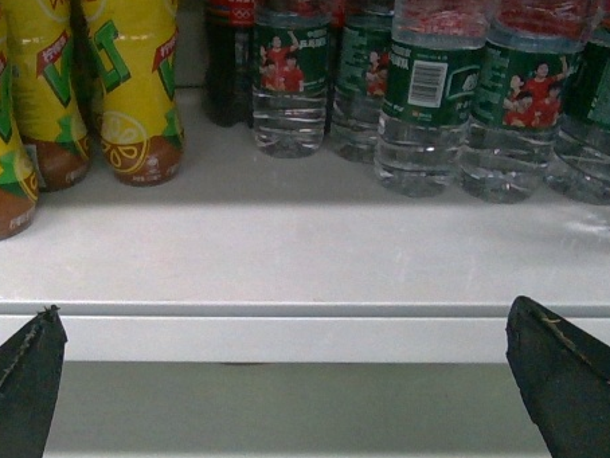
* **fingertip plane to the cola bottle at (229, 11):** 16.5 inches
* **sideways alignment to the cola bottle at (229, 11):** 0.4 inches to the left
